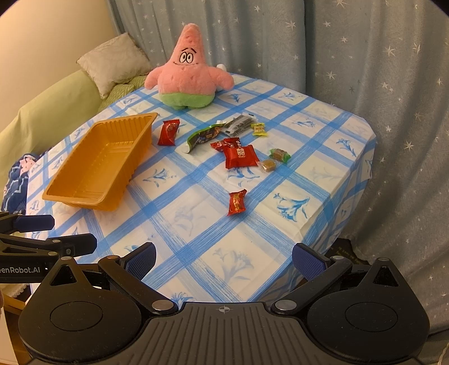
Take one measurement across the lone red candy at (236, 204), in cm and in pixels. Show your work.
Actual size ≈ 3.6 cm
Opposite edges: (236, 214), (237, 191)
Size in pixels = sqrt((237 - 236)^2 + (214 - 191)^2) = 23 px
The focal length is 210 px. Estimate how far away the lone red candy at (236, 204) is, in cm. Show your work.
Depth = focal length * actual size / size in pixels = 210 * 3.6 / 23 = 32.9 cm
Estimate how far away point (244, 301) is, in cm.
24.2
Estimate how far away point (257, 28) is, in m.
0.609
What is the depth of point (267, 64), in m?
0.603
